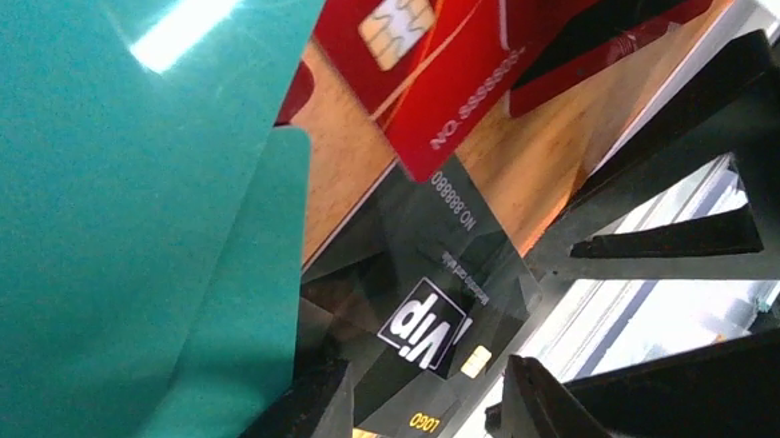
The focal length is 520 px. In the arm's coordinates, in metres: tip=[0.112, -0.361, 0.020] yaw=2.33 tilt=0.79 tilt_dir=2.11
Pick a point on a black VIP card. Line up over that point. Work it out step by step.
Black VIP card: pixel (420, 293)
Where the gripper would land: (379, 342)
Gap right in the picture ≈ 0.011 m
Gap up in the picture ≈ 0.006 m
Picture right, in the arm's axes = (cos(yaw), sin(yaw)) = (cos(2.33), sin(2.33)) = (-0.688, 0.725)
Picture up, in the arm's axes = (-sin(yaw), cos(yaw)) = (-0.725, -0.688)
Move = gap right · picture right + gap up · picture up = 0.011 · (-0.688, 0.725) + 0.006 · (-0.725, -0.688) = (-0.012, 0.004) m
New position = tip + move = (0.112, -0.361) + (-0.012, 0.004) = (0.100, -0.357) m
Distance to move = √((-0.012)² + 0.004²) = 0.013 m
Lined up before moving (within 0.02 m)? 0.013 < 0.02, so yes
